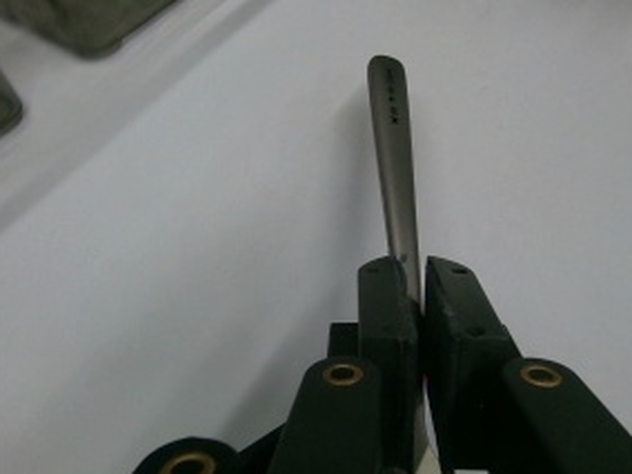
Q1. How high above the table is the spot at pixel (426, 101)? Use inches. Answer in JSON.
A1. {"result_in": 0.0}

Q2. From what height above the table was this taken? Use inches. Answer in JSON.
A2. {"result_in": 5.2}

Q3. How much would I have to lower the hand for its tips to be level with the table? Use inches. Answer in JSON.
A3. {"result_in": 1.2}

